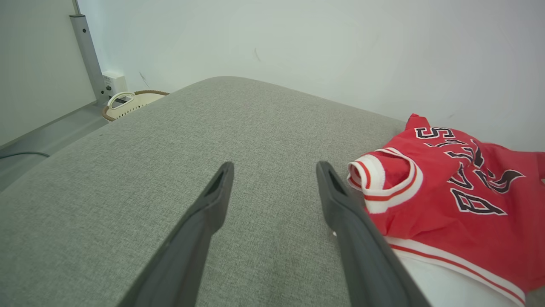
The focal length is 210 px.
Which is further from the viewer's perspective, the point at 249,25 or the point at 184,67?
the point at 184,67

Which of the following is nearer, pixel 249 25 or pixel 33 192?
pixel 33 192

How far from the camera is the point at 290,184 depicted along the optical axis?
209mm

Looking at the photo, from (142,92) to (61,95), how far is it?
22.7cm

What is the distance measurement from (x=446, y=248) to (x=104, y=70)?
1015 millimetres

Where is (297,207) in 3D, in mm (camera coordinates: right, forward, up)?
(25, 191, -54)

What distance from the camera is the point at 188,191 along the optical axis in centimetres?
19.3

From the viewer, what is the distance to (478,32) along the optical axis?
0.42 metres

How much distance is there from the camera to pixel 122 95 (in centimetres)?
69.9

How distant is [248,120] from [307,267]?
0.639 ft

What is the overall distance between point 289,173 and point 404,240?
0.379ft

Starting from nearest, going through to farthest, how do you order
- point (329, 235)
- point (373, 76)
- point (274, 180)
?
point (329, 235), point (274, 180), point (373, 76)

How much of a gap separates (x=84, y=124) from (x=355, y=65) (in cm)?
92.0

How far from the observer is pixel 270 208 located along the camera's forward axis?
0.616ft

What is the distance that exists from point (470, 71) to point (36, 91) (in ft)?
3.70

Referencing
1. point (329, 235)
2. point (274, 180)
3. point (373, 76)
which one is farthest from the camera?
point (373, 76)

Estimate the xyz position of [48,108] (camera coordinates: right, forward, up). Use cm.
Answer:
(-66.9, 61.0, 11.7)

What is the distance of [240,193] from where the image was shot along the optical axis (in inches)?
7.69

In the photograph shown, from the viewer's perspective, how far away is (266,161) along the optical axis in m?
0.23

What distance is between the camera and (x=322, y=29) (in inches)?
19.91

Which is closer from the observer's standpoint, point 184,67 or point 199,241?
point 199,241

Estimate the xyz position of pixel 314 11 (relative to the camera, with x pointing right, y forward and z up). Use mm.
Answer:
(107, 493, 323)

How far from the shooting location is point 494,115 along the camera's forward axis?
48.3cm
